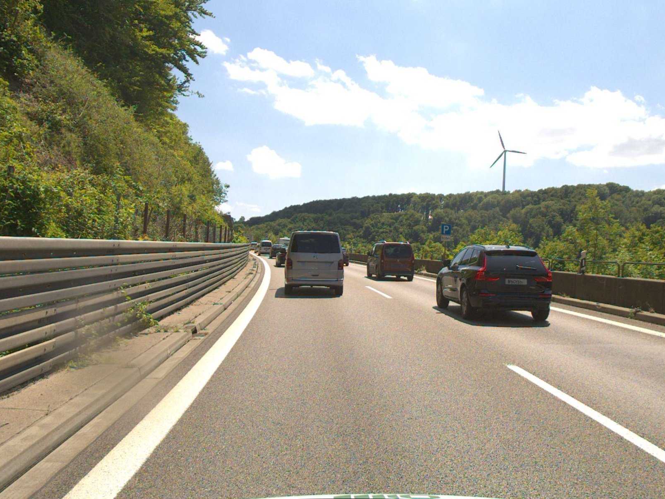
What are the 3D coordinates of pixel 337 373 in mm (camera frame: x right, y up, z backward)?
(59, -1428, -8110)

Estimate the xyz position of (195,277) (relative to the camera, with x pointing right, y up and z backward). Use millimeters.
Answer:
(-3293, -650, -16280)

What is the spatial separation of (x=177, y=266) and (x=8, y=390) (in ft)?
24.9

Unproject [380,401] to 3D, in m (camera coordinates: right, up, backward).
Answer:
(0.48, -1.44, -6.68)

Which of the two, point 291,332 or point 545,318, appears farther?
point 545,318

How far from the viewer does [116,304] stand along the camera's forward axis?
9.39m

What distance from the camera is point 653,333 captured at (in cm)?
1274

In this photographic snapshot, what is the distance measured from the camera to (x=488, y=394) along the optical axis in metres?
7.00

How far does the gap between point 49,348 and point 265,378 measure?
234cm

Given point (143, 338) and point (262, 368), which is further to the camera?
point (143, 338)

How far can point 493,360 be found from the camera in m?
9.32

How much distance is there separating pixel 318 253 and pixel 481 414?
14095 mm

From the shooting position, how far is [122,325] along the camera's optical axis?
31.7 ft

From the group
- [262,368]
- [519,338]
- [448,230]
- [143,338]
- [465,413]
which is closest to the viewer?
[465,413]

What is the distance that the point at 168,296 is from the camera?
12.7 meters

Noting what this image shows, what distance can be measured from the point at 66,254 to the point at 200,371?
6.74ft

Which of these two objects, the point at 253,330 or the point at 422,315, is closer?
the point at 253,330

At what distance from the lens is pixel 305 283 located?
65.8 ft

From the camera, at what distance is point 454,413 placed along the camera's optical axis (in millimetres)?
6195

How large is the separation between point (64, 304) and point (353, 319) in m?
7.69

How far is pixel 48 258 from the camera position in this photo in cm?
669

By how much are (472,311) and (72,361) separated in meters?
8.96

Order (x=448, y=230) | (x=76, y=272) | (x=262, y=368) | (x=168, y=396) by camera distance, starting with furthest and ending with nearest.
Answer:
(x=448, y=230)
(x=262, y=368)
(x=76, y=272)
(x=168, y=396)
